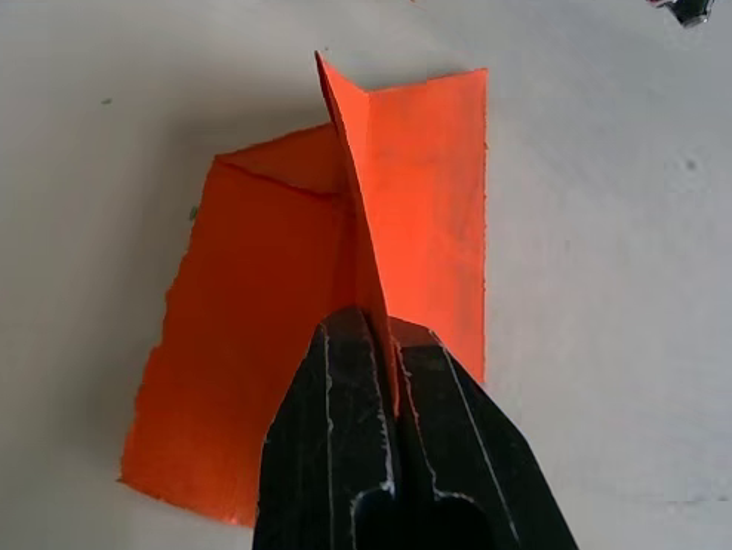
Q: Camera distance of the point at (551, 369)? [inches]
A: 6
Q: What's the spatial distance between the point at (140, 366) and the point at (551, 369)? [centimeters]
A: 10
